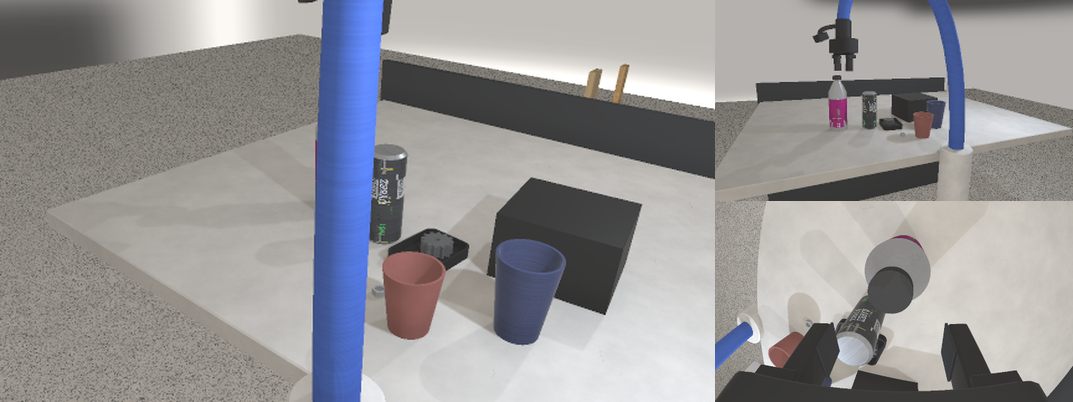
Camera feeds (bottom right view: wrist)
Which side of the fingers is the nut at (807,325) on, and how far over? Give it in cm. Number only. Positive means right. -19.2
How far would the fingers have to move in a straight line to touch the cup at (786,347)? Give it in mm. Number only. 300
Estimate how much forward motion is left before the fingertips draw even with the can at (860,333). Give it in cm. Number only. 8.1
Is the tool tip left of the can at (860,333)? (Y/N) N
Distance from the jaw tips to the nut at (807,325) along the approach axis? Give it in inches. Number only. 8.2
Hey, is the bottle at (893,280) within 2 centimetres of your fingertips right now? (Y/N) N
